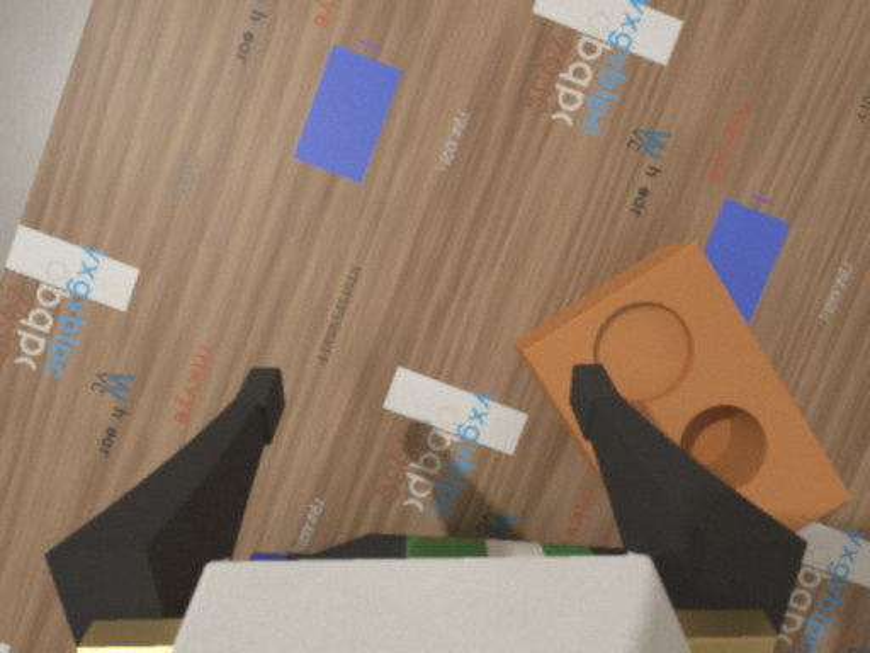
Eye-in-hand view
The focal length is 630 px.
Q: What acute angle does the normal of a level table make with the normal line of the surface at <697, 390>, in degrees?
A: roughly 0°
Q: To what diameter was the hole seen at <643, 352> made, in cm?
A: roughly 3.6 cm
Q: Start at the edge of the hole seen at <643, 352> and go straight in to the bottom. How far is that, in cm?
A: roughly 0.6 cm
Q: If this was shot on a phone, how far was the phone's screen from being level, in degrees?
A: roughly 4°
